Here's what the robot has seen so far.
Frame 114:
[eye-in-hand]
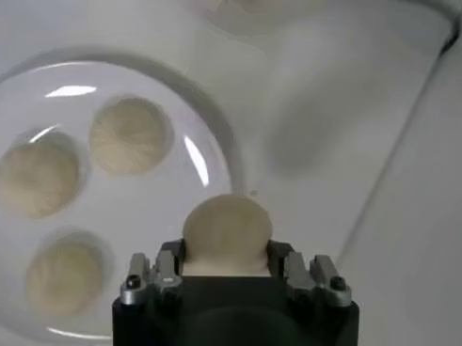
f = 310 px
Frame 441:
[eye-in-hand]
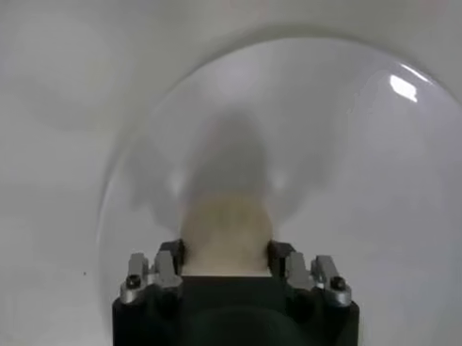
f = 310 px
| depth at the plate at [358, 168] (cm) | 25.8 |
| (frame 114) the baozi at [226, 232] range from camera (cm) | 22.6 |
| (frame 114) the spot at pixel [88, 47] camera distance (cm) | 35.6 |
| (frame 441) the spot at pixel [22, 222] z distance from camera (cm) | 22.9 |
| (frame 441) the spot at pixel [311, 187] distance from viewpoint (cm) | 25.4 |
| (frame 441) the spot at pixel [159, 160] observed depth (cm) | 23.1 |
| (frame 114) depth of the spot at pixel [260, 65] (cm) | 40.7 |
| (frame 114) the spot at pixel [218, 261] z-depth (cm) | 21.9 |
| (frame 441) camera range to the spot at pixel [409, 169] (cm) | 26.1 |
